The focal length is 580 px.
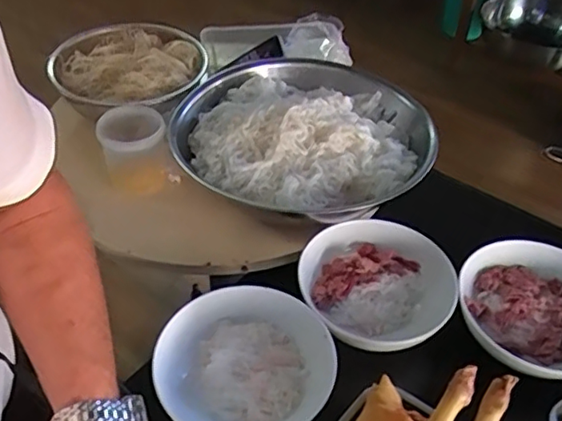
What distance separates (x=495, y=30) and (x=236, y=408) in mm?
1724

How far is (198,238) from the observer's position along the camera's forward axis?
0.799m

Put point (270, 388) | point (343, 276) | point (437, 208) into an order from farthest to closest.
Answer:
point (437, 208) > point (343, 276) > point (270, 388)

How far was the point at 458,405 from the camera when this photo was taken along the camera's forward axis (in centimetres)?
47.9

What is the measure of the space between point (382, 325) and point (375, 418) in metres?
0.187

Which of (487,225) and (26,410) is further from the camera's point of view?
(487,225)

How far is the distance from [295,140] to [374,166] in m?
0.112

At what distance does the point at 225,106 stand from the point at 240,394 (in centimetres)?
41.6

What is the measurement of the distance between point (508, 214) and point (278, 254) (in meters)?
0.426

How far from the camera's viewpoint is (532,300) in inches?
28.19

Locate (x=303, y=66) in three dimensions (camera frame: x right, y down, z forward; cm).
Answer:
(3.5, -22.7, 91.6)

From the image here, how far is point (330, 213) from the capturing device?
716 millimetres

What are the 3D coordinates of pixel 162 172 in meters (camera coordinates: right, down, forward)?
(-0.175, -0.056, 0.858)

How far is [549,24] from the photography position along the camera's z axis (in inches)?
80.58

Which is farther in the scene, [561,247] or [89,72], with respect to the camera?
[89,72]

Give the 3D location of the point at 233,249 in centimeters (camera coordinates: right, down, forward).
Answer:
(-6.4, 5.2, 78.0)

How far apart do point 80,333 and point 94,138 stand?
0.495 m

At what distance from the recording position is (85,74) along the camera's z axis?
36.11 inches

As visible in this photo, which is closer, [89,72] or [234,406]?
[234,406]

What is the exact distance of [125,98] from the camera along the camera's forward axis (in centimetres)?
88.4

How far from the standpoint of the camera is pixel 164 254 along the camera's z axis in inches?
31.08

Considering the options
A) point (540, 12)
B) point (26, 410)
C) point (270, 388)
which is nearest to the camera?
point (26, 410)

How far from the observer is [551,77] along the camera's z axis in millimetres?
1930
